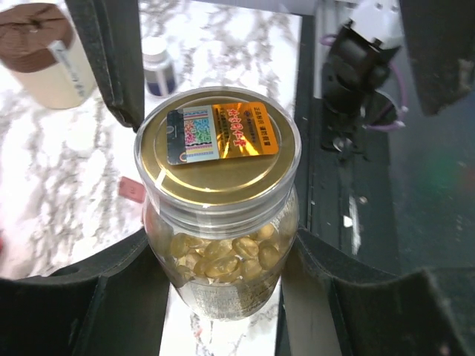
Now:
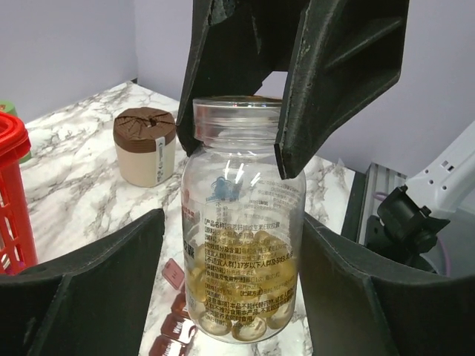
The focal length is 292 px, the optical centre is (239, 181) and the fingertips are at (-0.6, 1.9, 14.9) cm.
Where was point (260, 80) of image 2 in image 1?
out of view
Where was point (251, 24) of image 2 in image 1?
out of view
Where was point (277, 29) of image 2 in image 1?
out of view
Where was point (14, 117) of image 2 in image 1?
out of view
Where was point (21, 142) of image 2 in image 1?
out of view
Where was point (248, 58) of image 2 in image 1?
out of view
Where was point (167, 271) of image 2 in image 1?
[122, 189]
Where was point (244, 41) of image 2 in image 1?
out of view
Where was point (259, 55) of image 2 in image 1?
out of view
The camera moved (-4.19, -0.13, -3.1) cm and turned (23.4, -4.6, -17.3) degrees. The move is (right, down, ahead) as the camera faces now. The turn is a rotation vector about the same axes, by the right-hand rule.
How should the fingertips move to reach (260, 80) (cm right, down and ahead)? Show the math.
Match in image 1: out of view, so can't triangulate
Depth ≈ 15.1 cm
Right of the camera = (x − centre x) × depth ÷ focal length = (260 − 239) × 15.1 ÷ 292 = 1.1 cm
Down from the camera = (y − centre y) × depth ÷ focal length = (80 − 181) × 15.1 ÷ 292 = -5.2 cm
Offset = (right, down, depth) − fingertips = (1.1, -5.2, 15.1) − (-0.6, 1.9, 14.9) = (1.7, -7.1, 0.2) cm
Would the fingertips close on that exact spot? no
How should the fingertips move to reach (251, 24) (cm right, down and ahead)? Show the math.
Match in image 1: out of view, so can't triangulate
Depth ≈ 13.2 cm
Right of the camera = (x − centre x) × depth ÷ focal length = (251 − 239) × 13.2 ÷ 292 = 0.5 cm
Down from the camera = (y − centre y) × depth ÷ focal length = (24 − 181) × 13.2 ÷ 292 = -7.1 cm
Offset = (right, down, depth) − fingertips = (0.5, -7.1, 13.2) − (-0.6, 1.9, 14.9) = (1.1, -9.0, -1.7) cm
Would the fingertips close on that exact spot? no
